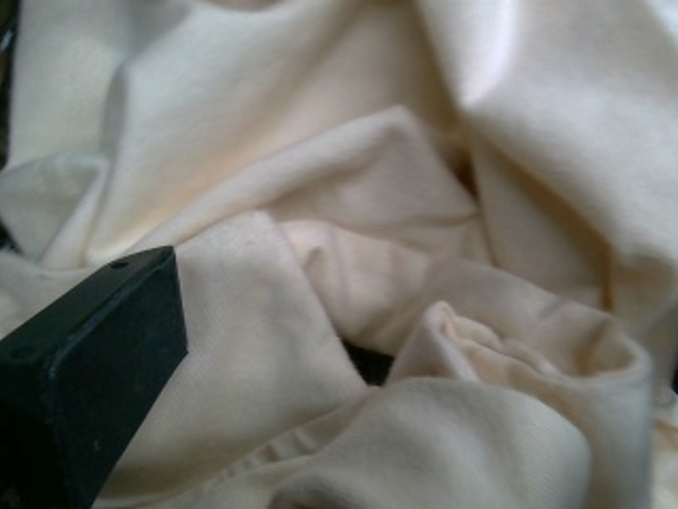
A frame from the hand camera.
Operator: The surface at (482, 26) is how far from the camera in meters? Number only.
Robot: 0.094
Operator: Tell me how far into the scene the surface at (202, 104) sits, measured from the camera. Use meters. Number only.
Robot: 0.110
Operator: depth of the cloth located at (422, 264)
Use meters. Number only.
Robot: 0.121
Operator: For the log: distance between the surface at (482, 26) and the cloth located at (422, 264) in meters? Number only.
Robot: 0.057
